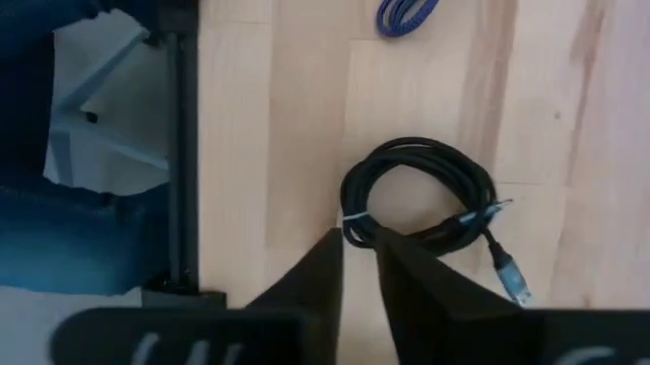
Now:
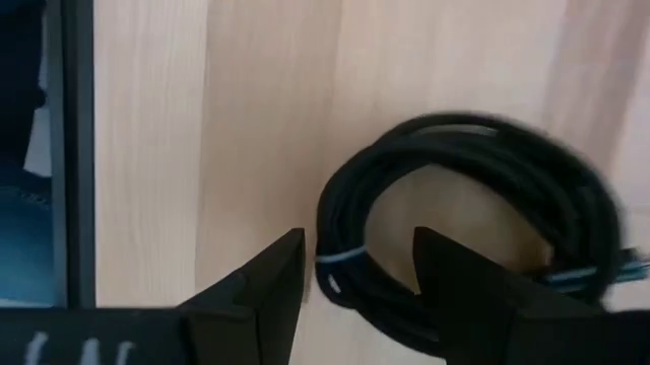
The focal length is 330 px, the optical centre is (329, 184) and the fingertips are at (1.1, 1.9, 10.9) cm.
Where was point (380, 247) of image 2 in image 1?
[376, 211]
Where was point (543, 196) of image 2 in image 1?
[456, 179]
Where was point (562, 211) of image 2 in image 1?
[466, 185]
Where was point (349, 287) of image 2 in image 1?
[363, 234]
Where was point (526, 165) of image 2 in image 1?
[447, 164]
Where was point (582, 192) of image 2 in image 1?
[476, 175]
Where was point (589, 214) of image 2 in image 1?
[478, 185]
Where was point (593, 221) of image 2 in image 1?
[480, 189]
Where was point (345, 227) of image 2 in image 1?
[357, 202]
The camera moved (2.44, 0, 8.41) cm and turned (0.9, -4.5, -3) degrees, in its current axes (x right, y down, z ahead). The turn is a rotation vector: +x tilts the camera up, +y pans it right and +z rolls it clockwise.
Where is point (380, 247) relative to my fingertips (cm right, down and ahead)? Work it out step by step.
In image 1: (376, 211)
Lens distortion: small
Corrected for the turn = (376, 211) rotated by (-0.9, 4.5, 3) degrees = (401, 220)
Parallax in y = 220 - 247 = -27 px
Pixels from centre = 220 - 184 = 36 px
Depth = (focal length × move down - pixels from centre × move ahead) / parallax = (330 × 0 - 36 × 8.41) / (-27) = (0 - 302.76) / (-27) = -302.76 / (-27) = 11.2 cm
Right of the camera = (x - centre x) × depth / focal length = (380 - 329) × 11.2 / 330 = 1.7 cm
Down from the camera = (y - centre y) × depth / focal length = (247 - 184) × 11.2 / 330 = 2.1 cm
Offset = (right, down, depth) - fingertips = (1.7, 2.1, 11.2) - (1.1, 1.9, 10.9) = (0.6, 0.2, 0.3) cm
Is that point where the fingertips would close? yes
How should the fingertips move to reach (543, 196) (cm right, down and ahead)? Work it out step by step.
In image 1: (456, 179)
Lens distortion: small
Corrected for the turn = (456, 179) rotated by (-0.9, 4.5, 3) degrees = (487, 192)
Parallax in x = 487 - 543 = -56 px
Pixels from centre = 487 - 329 = 158 px
Depth = (focal length × move right - pixels from centre × move ahead) / parallax = (330 × 2.44 - 158 × 8.41) / (-56) = (805.2 - 1328.78) / (-56) = -523.58 / (-56) = 9.3 cm
Right of the camera = (x - centre x) × depth / focal length = (543 - 329) × 9.3 / 330 = 6.0 cm
Down from the camera = (y - centre y) × depth / focal length = (196 - 184) × 9.3 / 330 = 0.3 cm
Offset = (right, down, depth) - fingertips = (6.0, 0.3, 9.3) - (1.1, 1.9, 10.9) = (4.9, -1.6, -1.6) cm
Is that point where the fingertips would close? no
